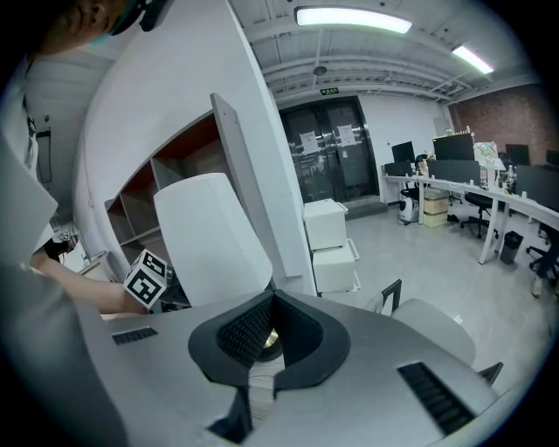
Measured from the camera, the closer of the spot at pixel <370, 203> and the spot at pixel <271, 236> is the spot at pixel <271, 236>.
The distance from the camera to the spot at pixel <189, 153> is 389 mm.
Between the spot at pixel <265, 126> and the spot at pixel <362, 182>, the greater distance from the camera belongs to the spot at pixel <362, 182>.
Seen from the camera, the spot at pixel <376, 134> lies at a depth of 2248 mm.
